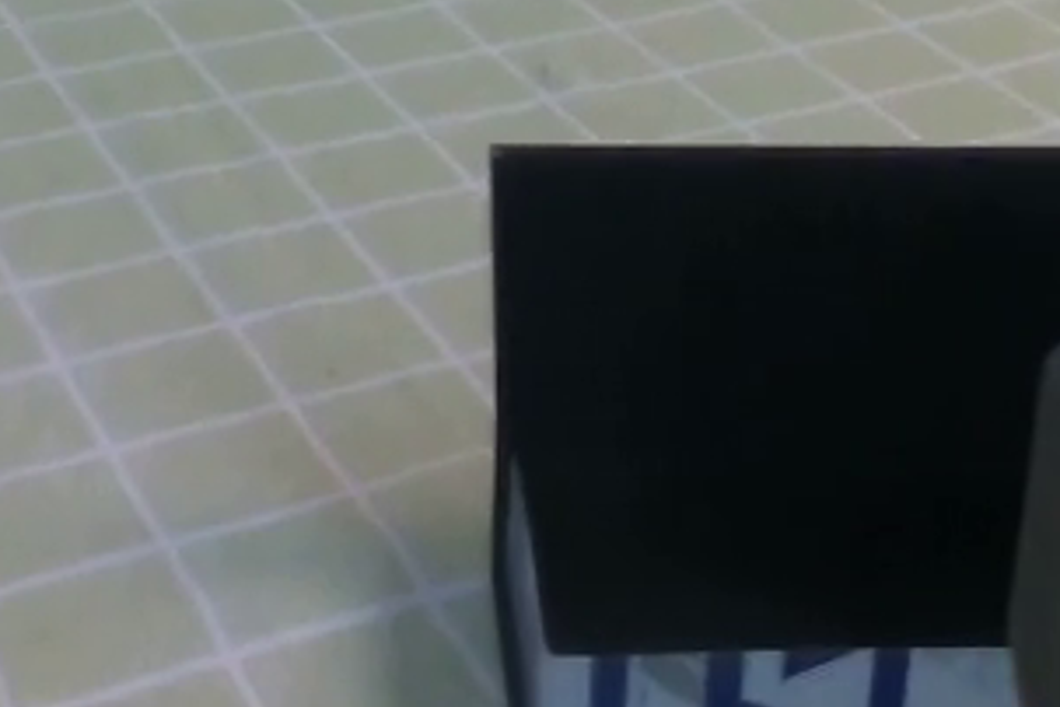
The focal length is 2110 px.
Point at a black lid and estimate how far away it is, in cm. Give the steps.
Pixel: (771, 351)
Opposite edges: (871, 148), (871, 645)
Size in pixels = 645 - 148 = 497 px
Actual size ~ 10.1 cm
Distance = focal length * actual size / size in pixels = 2110 * 10.1 / 497 = 42.9 cm
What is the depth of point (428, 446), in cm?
54.4
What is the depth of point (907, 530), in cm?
43.5
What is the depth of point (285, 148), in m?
0.683
